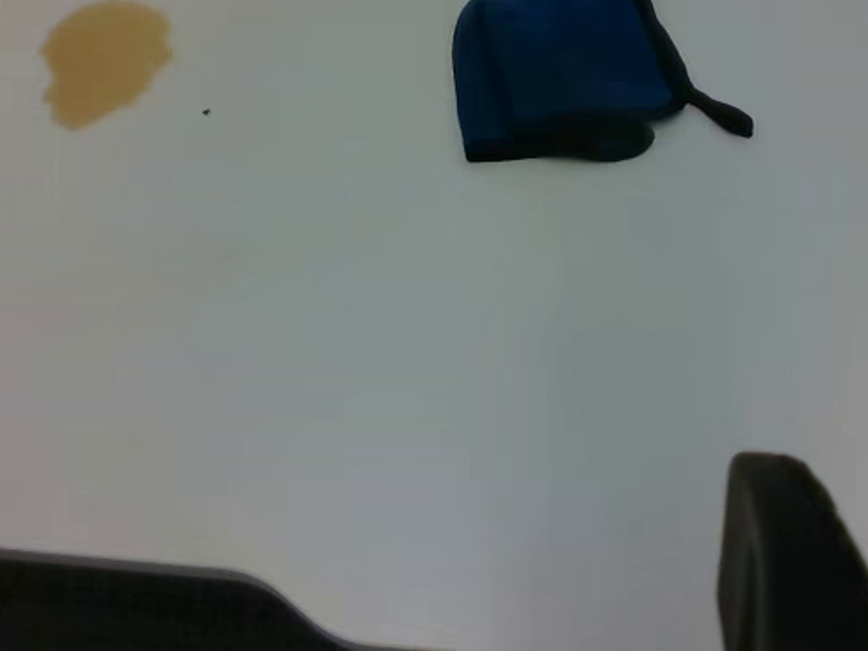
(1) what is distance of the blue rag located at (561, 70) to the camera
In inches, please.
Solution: 23.5
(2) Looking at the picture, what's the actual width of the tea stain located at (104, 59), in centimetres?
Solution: 7.9
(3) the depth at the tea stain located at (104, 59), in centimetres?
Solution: 61.8
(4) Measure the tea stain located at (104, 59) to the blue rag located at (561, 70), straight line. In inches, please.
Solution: 10.2
